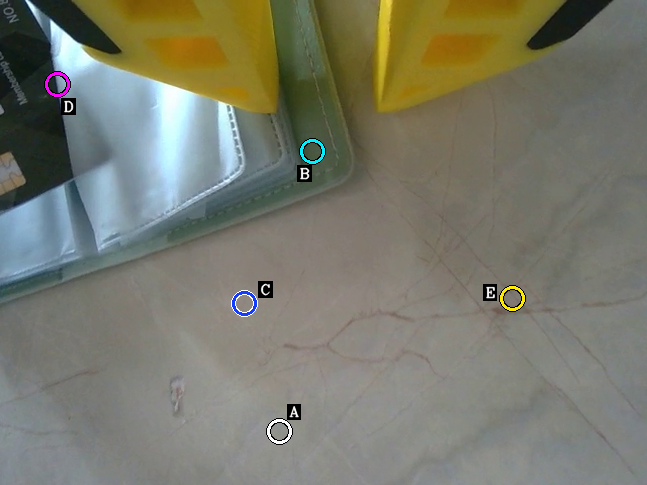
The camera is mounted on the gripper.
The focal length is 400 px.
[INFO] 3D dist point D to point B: 83 mm
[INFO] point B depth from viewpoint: 96 mm
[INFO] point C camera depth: 106 mm
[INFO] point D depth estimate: 116 mm
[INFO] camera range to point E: 83 mm
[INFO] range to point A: 101 mm
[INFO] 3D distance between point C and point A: 34 mm
